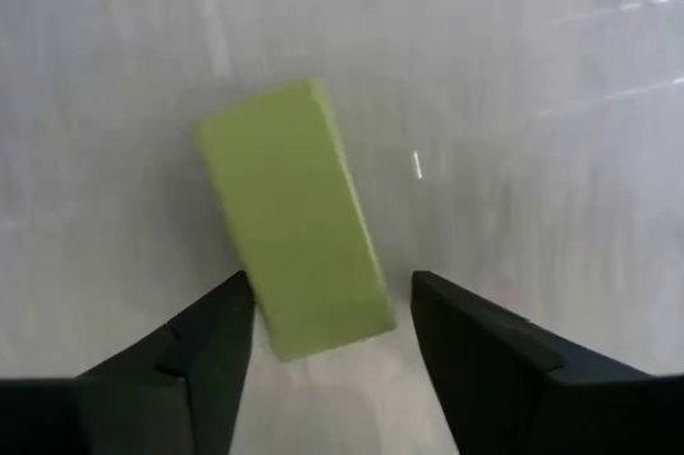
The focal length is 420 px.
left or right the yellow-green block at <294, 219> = Left
